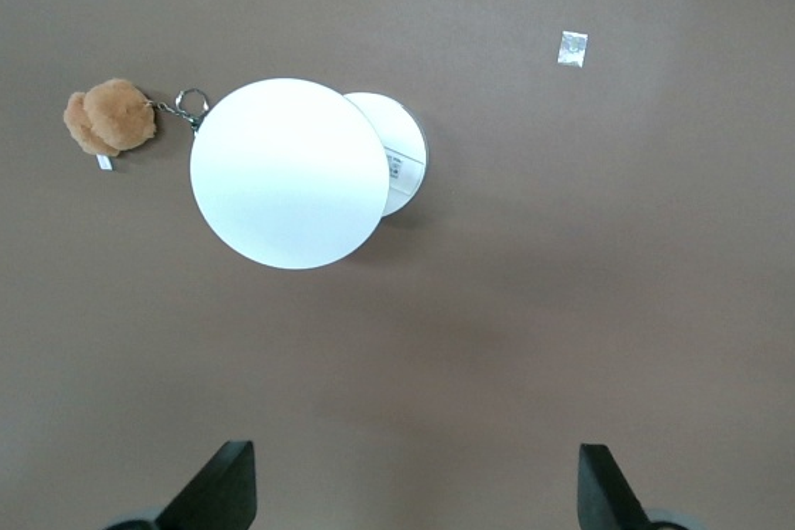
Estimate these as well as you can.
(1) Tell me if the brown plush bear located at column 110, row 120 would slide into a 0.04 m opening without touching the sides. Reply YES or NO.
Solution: NO
